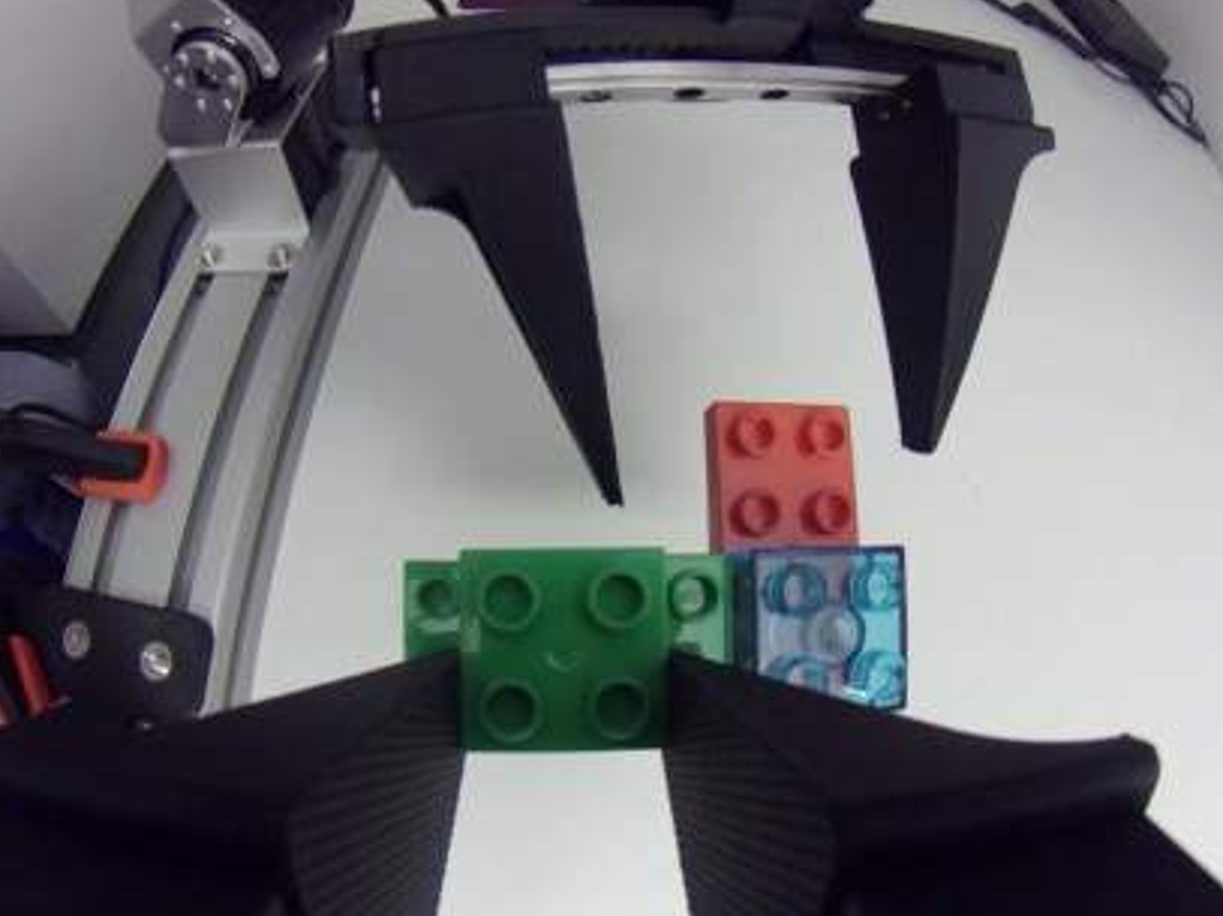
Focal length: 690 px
Side to side, the width of the small green brick @ (563, 608) is about 3.1 cm.
The estimated depth of the small green brick @ (563, 608) from the camera is 10.3 cm.
